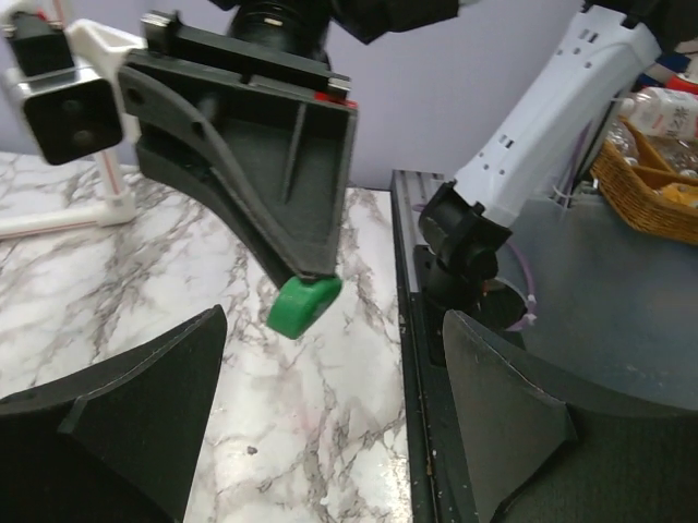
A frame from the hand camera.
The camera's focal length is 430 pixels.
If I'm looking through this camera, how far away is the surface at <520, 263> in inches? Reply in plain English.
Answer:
The estimated depth of the surface at <520, 263> from the camera is 24.0 inches.
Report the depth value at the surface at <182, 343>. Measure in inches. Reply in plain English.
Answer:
The surface at <182, 343> appears at a camera distance of 4.5 inches.
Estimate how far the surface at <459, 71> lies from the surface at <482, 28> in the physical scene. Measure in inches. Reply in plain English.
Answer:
As the crow flies, the surface at <482, 28> to the surface at <459, 71> is 2.5 inches.
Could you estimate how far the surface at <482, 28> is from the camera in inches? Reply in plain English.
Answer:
Seen from the camera, the surface at <482, 28> lies at a depth of 24.0 inches.
